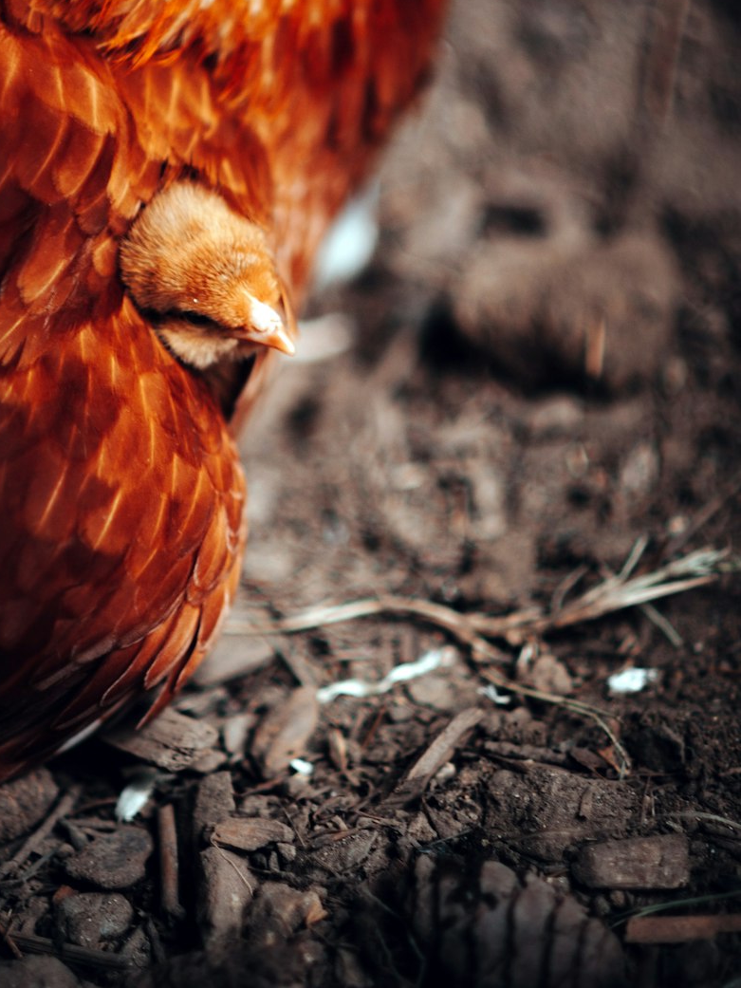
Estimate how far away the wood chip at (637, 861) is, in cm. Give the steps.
Opposite edges: (572, 869), (689, 860)
Physical size ≈ 2.0 cm
Size in the image = sqrt((689 - 572)^2 + (869 - 860)^2) = 117 px
Focal length ≈ 2880 px
Distance = focal length * physical size / size in the image = 2880 * 2.0 / 117 = 49.2 cm
